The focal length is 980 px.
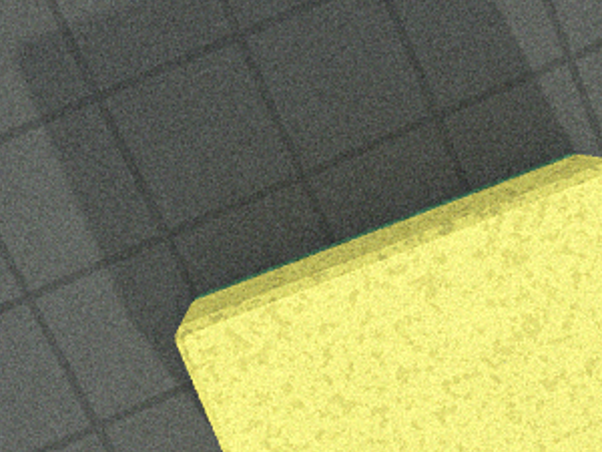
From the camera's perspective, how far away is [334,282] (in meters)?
0.202

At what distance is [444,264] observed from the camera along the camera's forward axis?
7.94 inches

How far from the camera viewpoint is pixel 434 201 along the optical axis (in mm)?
238

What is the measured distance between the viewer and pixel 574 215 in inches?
7.91

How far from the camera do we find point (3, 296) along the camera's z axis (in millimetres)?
239

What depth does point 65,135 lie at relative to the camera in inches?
9.28
